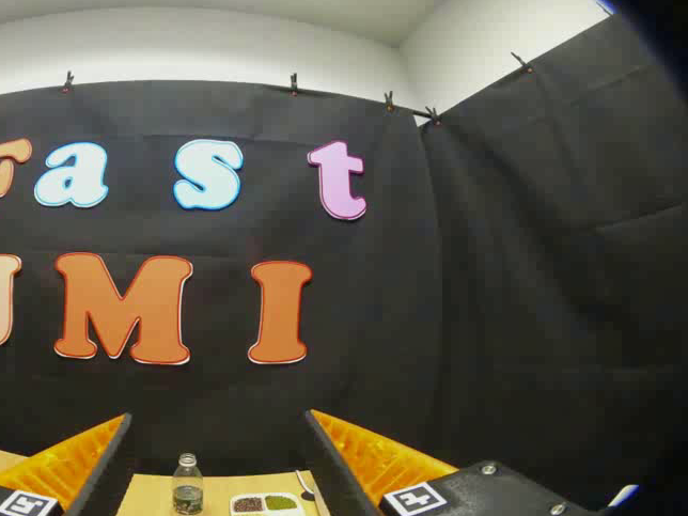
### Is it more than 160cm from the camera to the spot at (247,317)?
no

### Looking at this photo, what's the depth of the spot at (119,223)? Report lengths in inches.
The depth is 27.3in.

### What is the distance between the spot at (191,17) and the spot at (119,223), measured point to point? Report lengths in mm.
Looks like 1672mm.

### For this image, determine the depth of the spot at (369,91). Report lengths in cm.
Estimated at 163.9cm.

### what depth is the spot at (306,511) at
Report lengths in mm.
The camera is 524mm from the spot at (306,511).

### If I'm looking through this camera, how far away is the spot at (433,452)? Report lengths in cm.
I'd say 84.8cm.

